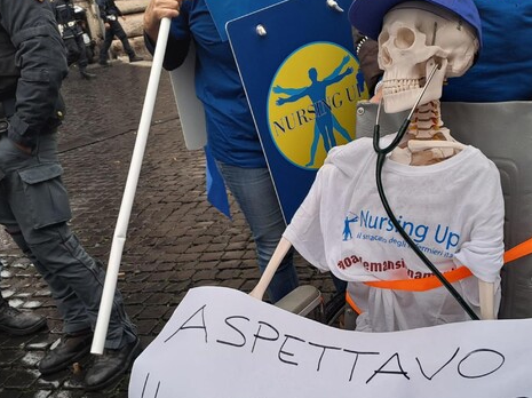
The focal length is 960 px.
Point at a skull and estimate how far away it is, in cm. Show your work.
Position in the image: (421, 52)
Edge pixels: (384, 109), (450, 12)
Size in pixels = sqrt((450 - 384)^2 + (109 - 12)^2) = 117 px
Actual size ≈ 20.5 cm
Distance from the camera = focal length * actual size / size in pixels = 960 * 20.5 / 117 = 168.2 cm
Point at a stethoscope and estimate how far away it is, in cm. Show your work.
Position in the image: (386, 204)
Edge pixels: (381, 98), (470, 318)
Size in pixels = sqrt((470 - 381)^2 + (318 - 98)^2) = 237 px
Actual size ≈ 42.2 cm
Distance from the camera = focal length * actual size / size in pixels = 960 * 42.2 / 237 = 170.9 cm
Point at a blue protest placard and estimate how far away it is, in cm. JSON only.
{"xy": [300, 82], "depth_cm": 224.2}
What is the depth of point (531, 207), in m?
1.73
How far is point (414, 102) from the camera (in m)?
1.69
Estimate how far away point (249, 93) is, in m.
2.17
